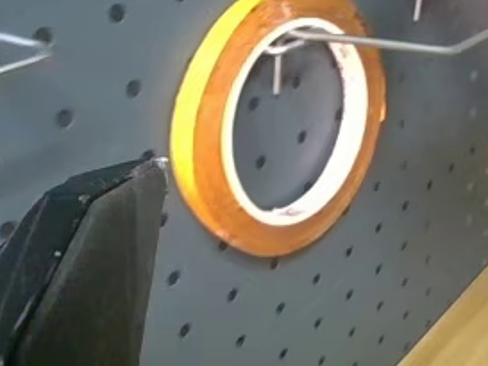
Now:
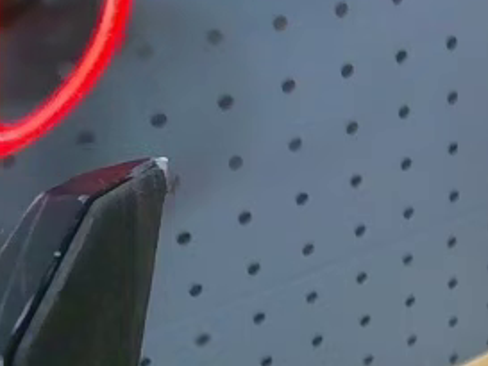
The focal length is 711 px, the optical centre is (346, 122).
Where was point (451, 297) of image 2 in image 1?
out of view
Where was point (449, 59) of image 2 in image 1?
hidden
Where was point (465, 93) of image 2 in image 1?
hidden
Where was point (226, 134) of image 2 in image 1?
out of view
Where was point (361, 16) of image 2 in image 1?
out of view
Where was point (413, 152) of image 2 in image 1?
out of view
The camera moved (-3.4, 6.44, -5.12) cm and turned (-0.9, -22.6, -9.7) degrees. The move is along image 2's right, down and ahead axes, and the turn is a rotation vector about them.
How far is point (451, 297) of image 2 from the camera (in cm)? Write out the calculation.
Same point in image 1: out of view, so can't triangulate
Estimated depth ≈ 34.1 cm
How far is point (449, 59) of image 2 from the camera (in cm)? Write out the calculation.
Same point in image 1: hidden, so can't triangulate
Estimated depth ≈ 28.7 cm
